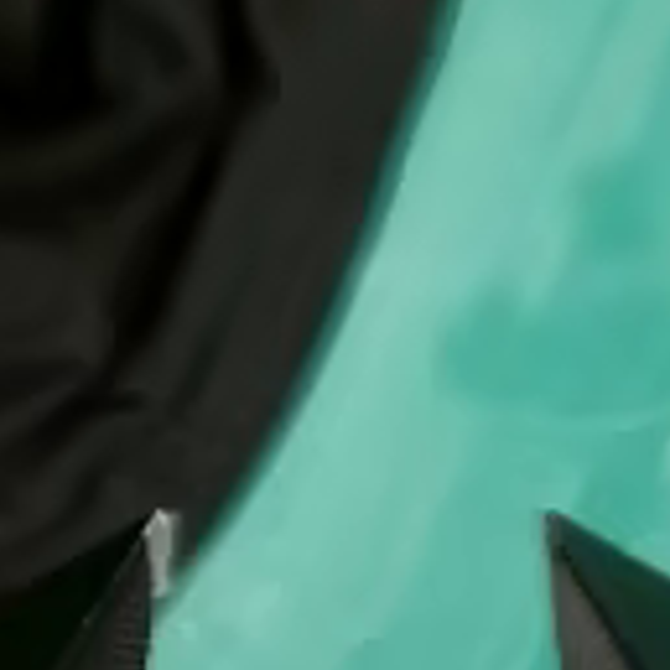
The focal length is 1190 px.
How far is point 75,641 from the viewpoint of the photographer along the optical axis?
12.2cm

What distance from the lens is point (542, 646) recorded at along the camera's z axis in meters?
0.33

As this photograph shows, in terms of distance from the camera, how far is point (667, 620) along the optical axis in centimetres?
13.3

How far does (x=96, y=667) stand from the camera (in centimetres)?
13.0

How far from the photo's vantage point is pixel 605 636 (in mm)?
145

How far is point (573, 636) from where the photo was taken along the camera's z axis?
160 mm

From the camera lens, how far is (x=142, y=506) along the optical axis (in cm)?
31.7
